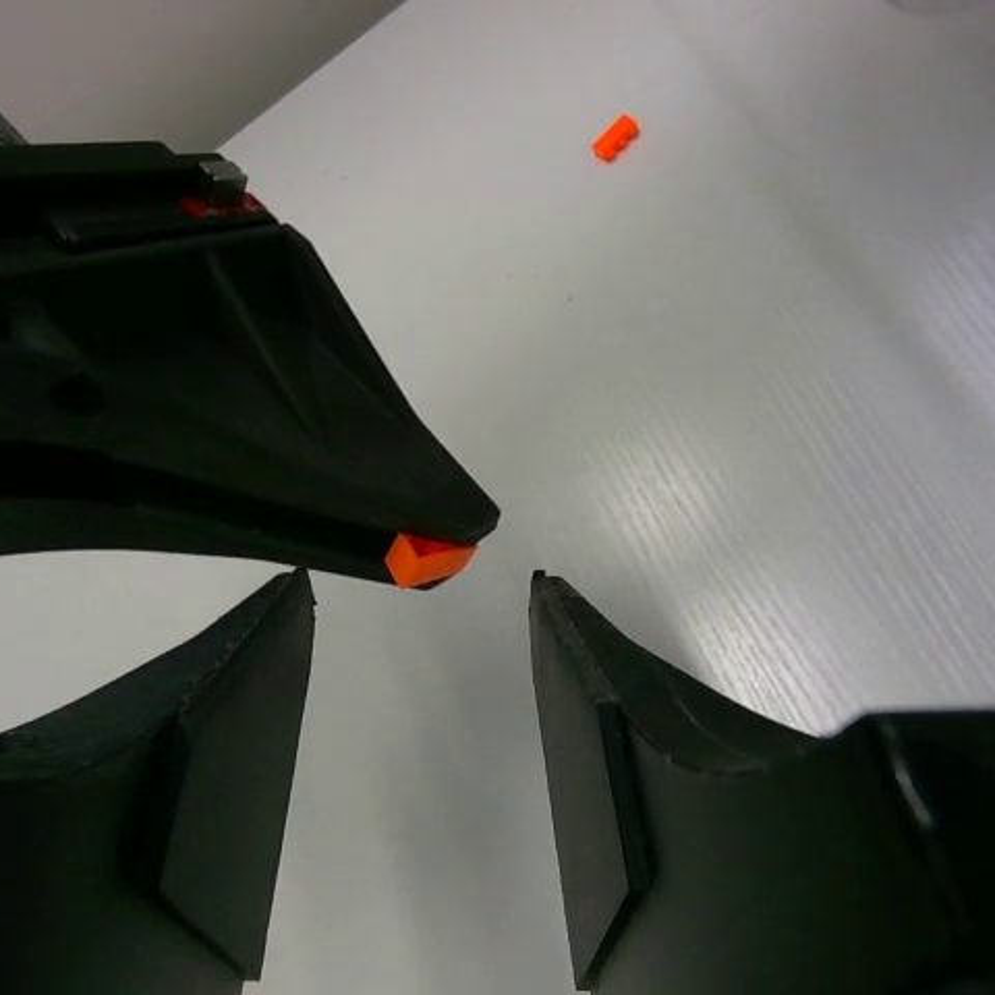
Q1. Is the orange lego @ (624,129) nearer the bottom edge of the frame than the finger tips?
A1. No.

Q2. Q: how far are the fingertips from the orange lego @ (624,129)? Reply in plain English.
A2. Right now, the orange lego @ (624,129) is 357mm from the gripper tips.

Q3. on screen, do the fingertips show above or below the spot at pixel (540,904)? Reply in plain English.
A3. In the image, the fingertips are above the spot at pixel (540,904).

